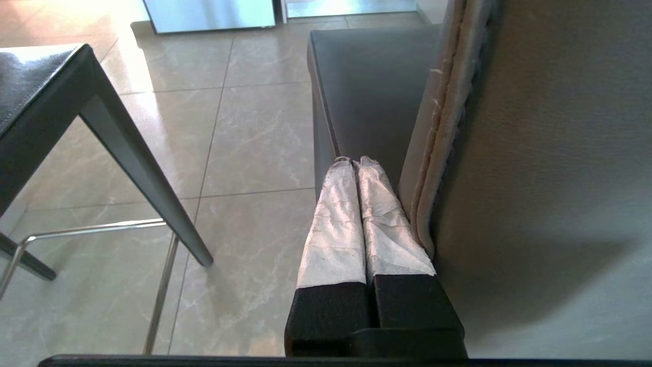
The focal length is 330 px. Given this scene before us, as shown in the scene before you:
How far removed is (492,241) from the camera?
0.096 metres

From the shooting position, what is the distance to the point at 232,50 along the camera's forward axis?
1.658m

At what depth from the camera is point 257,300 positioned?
0.793m

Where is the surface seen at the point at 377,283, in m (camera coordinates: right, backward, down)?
(0.012, -0.081, 0.024)

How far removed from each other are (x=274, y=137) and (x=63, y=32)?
1.508 m

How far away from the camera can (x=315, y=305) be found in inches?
2.99

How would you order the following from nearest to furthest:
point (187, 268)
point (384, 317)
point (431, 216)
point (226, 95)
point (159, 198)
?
point (384, 317) < point (431, 216) < point (159, 198) < point (187, 268) < point (226, 95)

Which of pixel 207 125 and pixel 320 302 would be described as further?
pixel 207 125

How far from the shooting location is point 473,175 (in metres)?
0.083

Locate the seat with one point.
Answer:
(371, 86)

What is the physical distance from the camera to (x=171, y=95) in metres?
1.385

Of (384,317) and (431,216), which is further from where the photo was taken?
(431,216)

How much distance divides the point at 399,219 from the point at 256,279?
2.585 feet

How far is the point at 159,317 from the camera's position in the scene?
2.408 ft

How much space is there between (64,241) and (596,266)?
1.134 meters

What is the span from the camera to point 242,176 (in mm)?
1075

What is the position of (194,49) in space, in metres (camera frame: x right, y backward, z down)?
(-0.676, -1.661, -0.700)

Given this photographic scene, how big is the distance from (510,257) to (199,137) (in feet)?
4.069

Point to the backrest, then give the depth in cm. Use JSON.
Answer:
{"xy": [549, 179], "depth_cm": 8.0}
